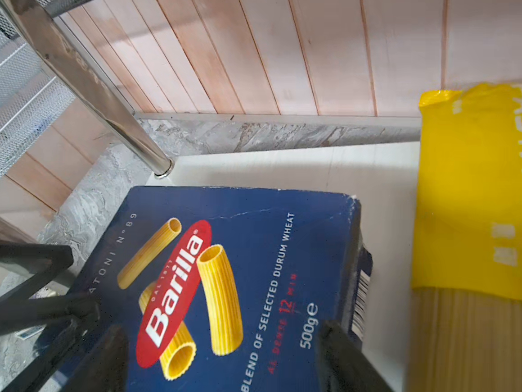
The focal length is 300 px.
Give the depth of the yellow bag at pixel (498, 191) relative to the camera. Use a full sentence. The distance between the lens and the yellow bag at pixel (498, 191) is 6.7 inches.
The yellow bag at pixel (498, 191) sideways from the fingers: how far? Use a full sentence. To line the gripper up with the yellow bag at pixel (498, 191), it needs to move 6.4 inches right.
